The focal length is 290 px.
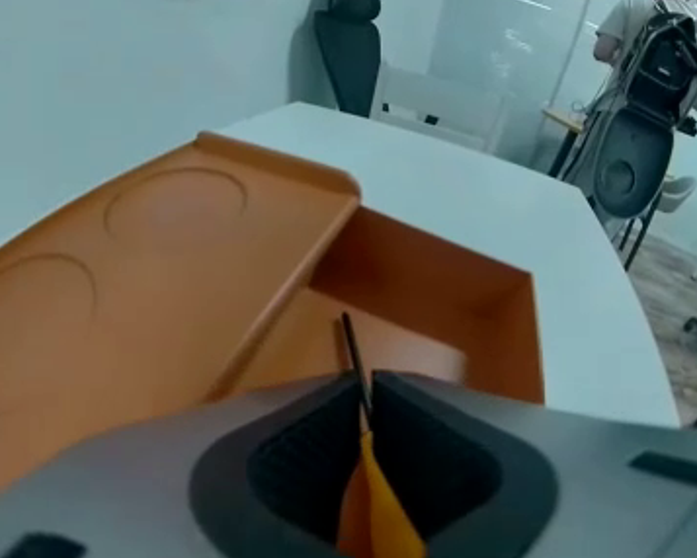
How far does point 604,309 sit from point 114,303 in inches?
14.98

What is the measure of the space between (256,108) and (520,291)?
0.92 m

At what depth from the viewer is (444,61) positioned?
1.89 metres

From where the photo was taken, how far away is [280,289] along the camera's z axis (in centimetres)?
13.4

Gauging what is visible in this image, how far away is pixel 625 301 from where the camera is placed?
0.824ft

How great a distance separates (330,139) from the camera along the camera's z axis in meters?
0.42

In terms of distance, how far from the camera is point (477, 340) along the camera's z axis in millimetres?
200

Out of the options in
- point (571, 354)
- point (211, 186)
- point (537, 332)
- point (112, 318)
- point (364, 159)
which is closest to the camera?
point (112, 318)

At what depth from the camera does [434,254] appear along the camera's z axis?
191mm

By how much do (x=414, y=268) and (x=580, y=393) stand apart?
159 millimetres

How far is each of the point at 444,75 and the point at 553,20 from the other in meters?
0.99

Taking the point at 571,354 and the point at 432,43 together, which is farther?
the point at 432,43

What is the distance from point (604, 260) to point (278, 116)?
1.825ft

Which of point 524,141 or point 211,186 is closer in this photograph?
point 211,186

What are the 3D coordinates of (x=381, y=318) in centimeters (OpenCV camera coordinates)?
(2.3, 2.8, 20.4)

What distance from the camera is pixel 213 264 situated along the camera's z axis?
0.449 ft

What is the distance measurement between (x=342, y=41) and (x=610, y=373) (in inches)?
46.55

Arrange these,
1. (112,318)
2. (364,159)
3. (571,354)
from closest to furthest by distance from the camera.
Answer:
(112,318) → (571,354) → (364,159)

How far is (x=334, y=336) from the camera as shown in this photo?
191 millimetres

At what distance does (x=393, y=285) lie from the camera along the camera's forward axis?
0.726 feet

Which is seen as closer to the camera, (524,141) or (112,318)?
(112,318)

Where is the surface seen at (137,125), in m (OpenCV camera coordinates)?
(-0.441, -0.297, 0.486)

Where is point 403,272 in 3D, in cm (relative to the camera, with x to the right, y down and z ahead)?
(3.9, -0.4, 21.0)
